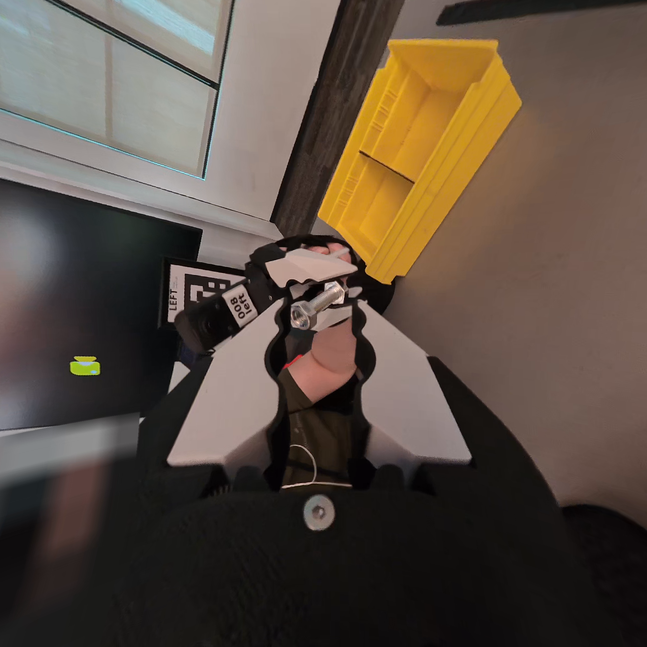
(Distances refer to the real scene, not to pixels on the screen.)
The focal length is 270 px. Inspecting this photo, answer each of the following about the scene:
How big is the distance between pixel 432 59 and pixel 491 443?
521 mm

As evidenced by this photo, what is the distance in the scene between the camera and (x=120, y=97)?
2026 mm

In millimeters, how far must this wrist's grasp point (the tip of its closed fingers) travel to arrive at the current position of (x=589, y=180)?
345

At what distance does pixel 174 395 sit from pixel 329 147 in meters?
2.500

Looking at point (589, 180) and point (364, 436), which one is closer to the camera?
point (364, 436)

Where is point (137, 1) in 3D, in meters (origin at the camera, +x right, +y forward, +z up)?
(-1.218, 1.782, 2.114)

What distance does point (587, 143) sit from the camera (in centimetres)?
29.2

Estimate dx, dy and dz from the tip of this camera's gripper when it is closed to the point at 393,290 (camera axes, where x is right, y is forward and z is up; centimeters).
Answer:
(13.2, 35.3, 4.9)

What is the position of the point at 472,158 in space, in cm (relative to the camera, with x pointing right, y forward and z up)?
(20.4, 37.1, 22.5)

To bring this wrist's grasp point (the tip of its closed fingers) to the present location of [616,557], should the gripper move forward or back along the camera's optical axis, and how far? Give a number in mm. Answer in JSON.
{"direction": "forward", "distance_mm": 88}

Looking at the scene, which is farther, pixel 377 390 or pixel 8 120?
pixel 8 120

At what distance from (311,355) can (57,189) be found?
99.46 inches

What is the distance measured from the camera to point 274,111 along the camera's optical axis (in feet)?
7.706

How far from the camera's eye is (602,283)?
0.904ft

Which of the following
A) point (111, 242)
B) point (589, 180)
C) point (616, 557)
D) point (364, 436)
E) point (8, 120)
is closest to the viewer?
point (364, 436)

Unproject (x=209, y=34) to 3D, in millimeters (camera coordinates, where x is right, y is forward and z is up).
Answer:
(-834, 1984, 2115)

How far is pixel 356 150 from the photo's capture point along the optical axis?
0.504 m

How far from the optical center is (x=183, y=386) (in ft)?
0.269

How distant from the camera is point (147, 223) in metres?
1.253

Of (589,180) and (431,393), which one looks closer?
(431,393)

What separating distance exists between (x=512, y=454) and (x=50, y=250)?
1.709m

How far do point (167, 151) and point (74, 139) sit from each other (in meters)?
0.612

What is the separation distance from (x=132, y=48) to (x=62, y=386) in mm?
2333

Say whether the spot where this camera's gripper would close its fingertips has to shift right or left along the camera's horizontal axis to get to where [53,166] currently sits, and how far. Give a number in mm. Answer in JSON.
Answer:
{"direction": "left", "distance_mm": 1921}

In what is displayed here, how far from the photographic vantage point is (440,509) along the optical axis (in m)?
0.051

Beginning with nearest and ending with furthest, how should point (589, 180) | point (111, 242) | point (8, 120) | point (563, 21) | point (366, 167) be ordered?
point (589, 180) → point (563, 21) → point (366, 167) → point (111, 242) → point (8, 120)

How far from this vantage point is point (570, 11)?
1.025 feet
